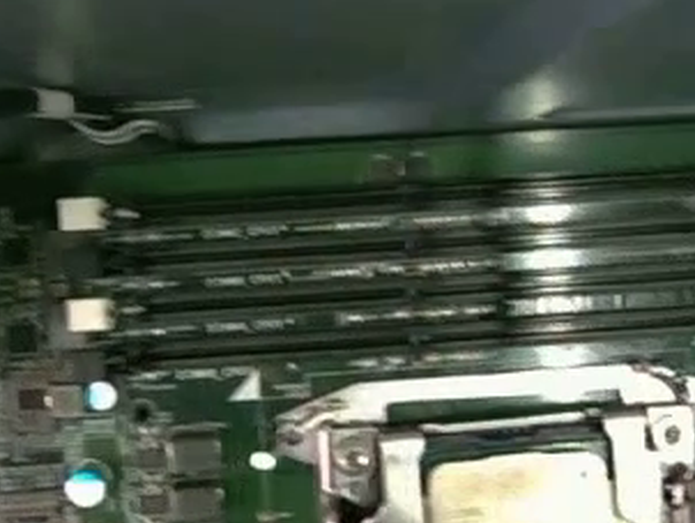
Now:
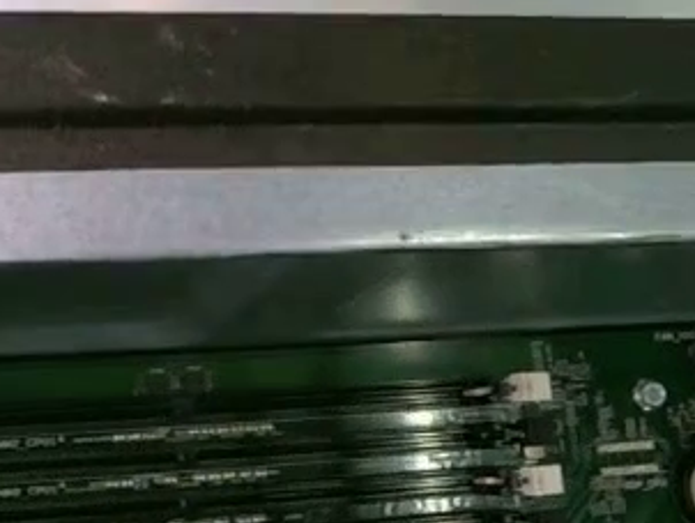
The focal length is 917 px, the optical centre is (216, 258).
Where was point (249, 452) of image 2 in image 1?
[481, 241]
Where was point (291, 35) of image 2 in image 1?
moved
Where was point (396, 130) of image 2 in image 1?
moved
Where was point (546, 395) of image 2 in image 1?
out of view
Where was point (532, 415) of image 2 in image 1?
out of view
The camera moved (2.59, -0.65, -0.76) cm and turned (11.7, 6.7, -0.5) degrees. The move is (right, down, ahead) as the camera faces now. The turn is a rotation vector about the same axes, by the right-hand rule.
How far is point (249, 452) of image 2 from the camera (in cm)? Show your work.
Same point in image 1: (481, 241)
Lens distortion: small
Without the rotation = (481, 241) rotated by (-11.7, -6.7, 0.5) degrees = (371, 430)
Shift in x = 371 - 249 = 122 px
Pixels from centre = 371 - 216 = 155 px
Depth = (focal length · move right - pixels from centre · move ahead) / shift = (917 · 2.59 - 155 · (-0.76)) / 122 = (2375.03 - (-117.8)) / 122 = 2492.83 / 122 = 20.4 cm
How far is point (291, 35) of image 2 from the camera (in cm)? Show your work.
Same point in image 1: it moved, so can't triangulate
Depth ≈ 6.8 cm
